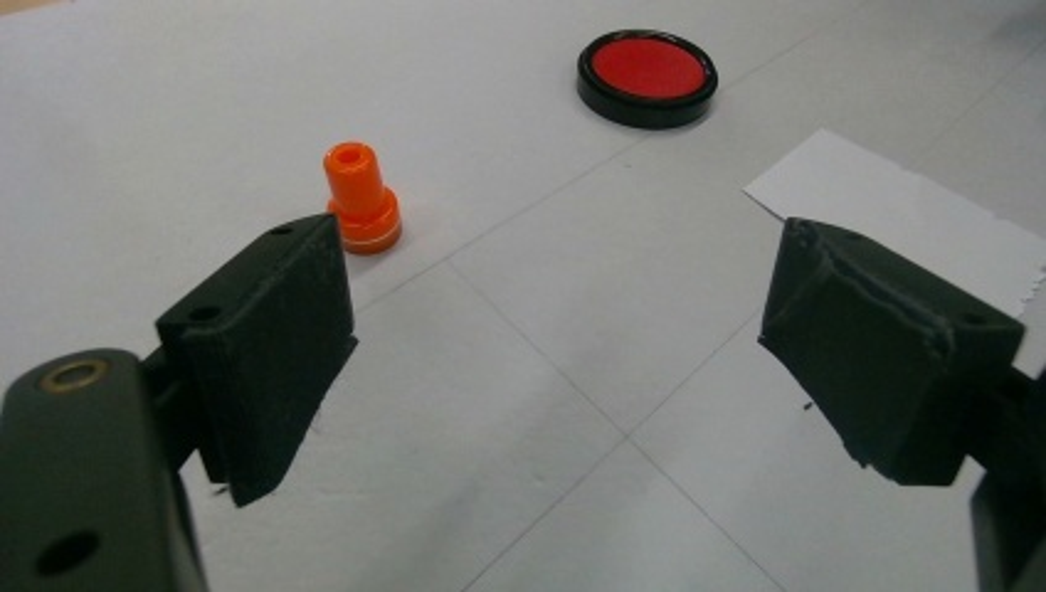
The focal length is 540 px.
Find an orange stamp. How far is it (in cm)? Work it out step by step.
Position in the image: (361, 198)
Opposite edges: (338, 147), (383, 251)
Apparent span = sqrt((383 - 338)^2 + (251 - 147)^2) = 113 px
Actual span ≈ 4.0 cm
Depth = focal length * actual span / apparent span = 540 * 4.0 / 113 = 19.1 cm
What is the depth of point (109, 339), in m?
0.175
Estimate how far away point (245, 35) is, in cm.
29.0
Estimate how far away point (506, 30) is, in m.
0.302
